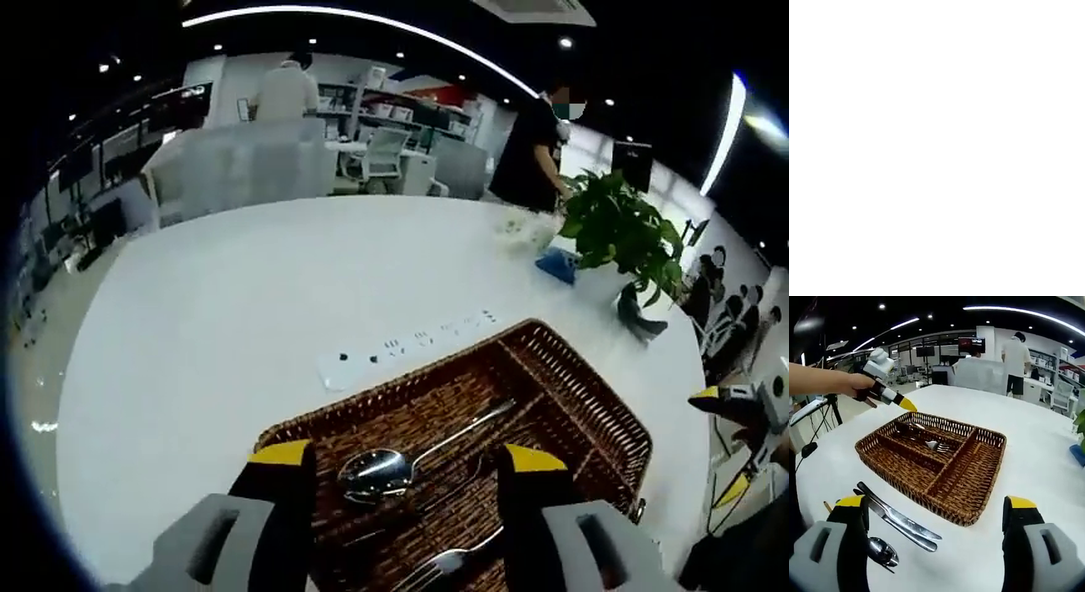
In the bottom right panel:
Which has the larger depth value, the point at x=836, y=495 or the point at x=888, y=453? the point at x=888, y=453
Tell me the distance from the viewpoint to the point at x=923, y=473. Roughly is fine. approximately 29 centimetres
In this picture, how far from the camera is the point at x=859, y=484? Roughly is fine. approximately 27 centimetres
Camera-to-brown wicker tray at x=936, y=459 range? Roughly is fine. approximately 27 centimetres
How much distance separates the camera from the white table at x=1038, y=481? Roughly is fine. approximately 25 centimetres
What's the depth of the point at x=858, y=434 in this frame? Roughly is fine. approximately 46 centimetres
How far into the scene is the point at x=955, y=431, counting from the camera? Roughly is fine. approximately 41 centimetres
